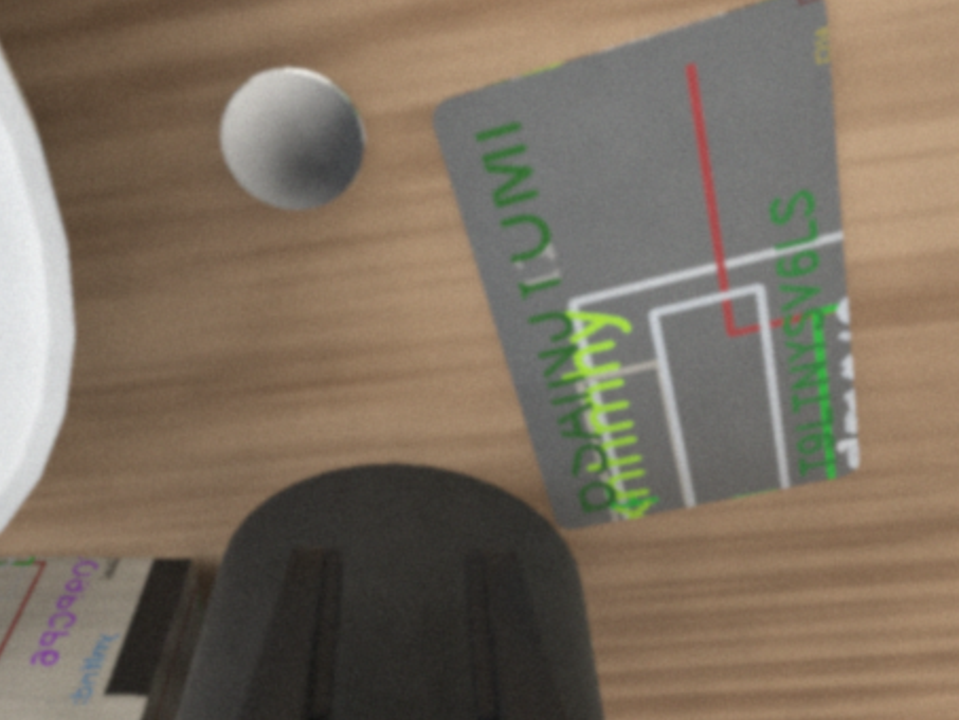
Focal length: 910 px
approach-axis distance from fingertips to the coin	0.04m
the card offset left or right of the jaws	right: 0.04m
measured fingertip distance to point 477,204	0.05m
